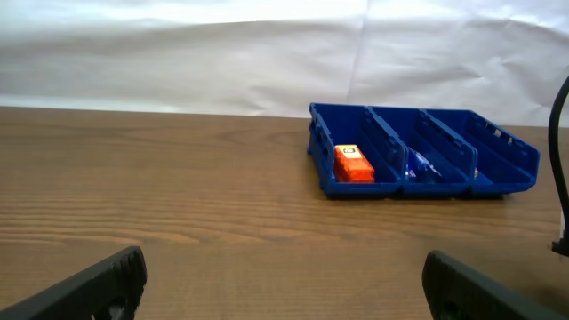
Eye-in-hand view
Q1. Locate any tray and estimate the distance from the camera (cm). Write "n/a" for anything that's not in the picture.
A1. (418,164), 43 cm

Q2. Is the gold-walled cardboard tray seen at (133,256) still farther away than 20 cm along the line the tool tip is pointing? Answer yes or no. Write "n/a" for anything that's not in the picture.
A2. n/a

